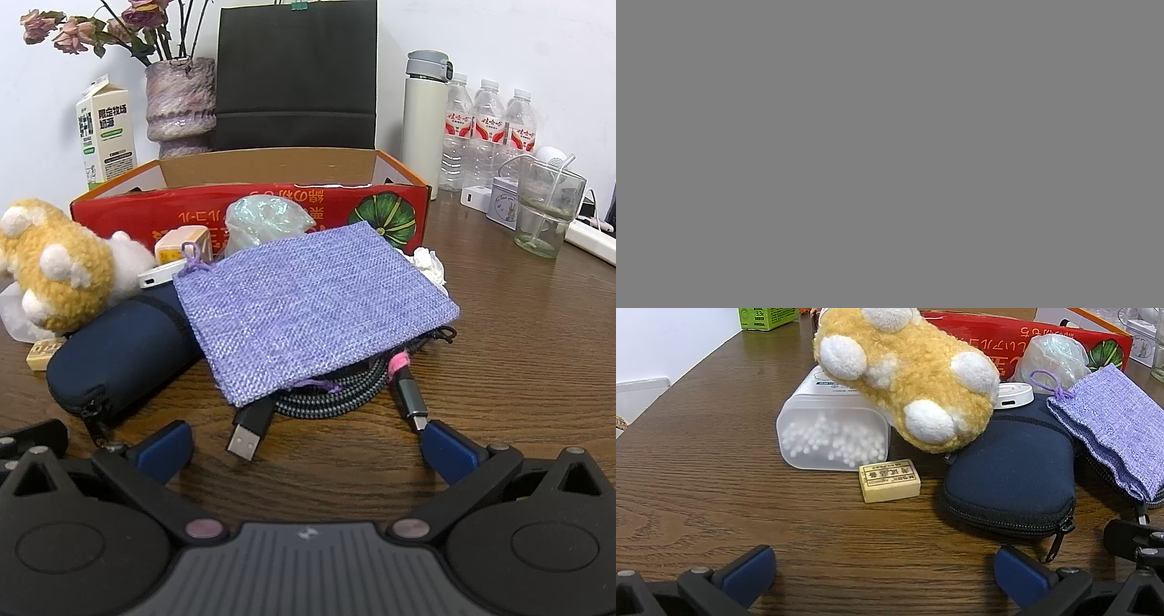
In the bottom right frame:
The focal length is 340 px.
[request] Tell me the distance from the camera to the yellow plush toy located at (904, 371). I need it in centimetres. Roughly is fine. Write numbers in words.
[reply] Fifteen centimetres.
[request] Does the yellow plush toy located at (904, 371) measure less than 4 centimetres from side to side? (yes/no)
[reply] No.
[request] Nearer to camera: the navy zip pouch located at (1010, 476), or the purple cloth bag located at (1121, 430)?
[reply] The navy zip pouch.
